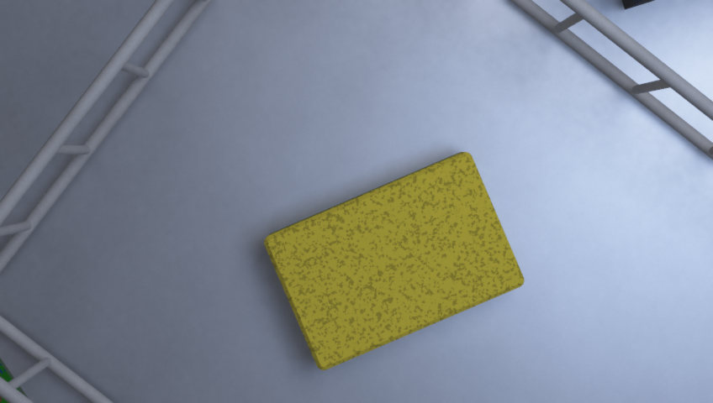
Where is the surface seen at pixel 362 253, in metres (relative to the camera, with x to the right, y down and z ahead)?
(0.003, 0.026, 0.689)

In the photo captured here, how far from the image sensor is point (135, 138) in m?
0.71

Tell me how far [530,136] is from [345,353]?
146 millimetres

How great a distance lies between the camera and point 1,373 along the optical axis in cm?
160.1

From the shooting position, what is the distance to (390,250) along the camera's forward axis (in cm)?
68.9

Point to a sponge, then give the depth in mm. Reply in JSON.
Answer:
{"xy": [393, 260], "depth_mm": 689}

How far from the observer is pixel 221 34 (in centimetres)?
71.0

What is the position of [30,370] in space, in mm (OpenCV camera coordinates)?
(-157, 81, 667)

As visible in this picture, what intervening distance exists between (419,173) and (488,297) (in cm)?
7.1

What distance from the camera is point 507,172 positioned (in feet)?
2.34

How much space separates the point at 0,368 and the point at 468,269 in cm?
103.6

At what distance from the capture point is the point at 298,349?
2.348ft

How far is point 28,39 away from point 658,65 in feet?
1.04

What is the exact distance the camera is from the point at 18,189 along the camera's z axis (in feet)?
2.02

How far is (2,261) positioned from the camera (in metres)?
0.71
